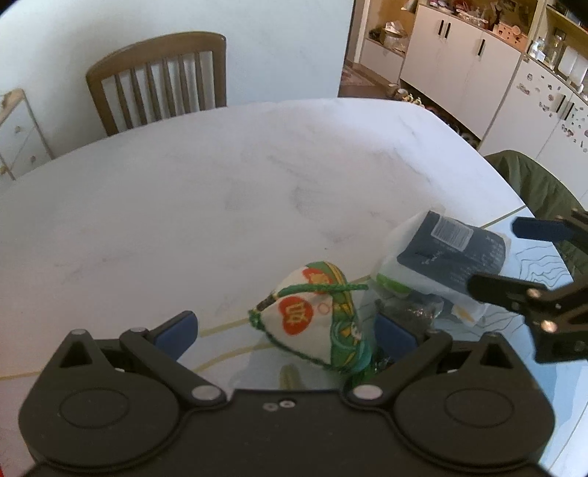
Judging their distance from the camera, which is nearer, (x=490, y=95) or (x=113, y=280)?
(x=113, y=280)

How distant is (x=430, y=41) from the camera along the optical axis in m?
1.420

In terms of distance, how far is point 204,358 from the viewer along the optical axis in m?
0.165

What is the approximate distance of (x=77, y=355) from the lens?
6.7 cm

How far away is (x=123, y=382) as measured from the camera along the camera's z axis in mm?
56

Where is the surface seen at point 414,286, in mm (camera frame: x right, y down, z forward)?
(89, 25, 179)

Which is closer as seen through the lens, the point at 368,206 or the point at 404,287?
the point at 404,287

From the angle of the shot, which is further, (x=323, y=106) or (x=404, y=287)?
(x=323, y=106)

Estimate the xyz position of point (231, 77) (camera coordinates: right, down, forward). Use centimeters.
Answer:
(-20.7, -62.8, 84.0)

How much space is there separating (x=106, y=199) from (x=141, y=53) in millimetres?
652

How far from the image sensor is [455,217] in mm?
252

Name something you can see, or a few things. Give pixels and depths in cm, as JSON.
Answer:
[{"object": "green-and-white printed cloth pouch", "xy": [320, 319], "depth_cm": 14.4}, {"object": "white marble table", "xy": [221, 191], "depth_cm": 24.4}]

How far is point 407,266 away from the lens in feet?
0.579

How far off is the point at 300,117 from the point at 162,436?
35.5 cm

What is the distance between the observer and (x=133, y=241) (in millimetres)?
208

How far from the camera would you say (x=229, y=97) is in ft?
2.887

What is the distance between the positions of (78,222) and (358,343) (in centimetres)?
27.3

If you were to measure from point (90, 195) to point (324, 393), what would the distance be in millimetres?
298
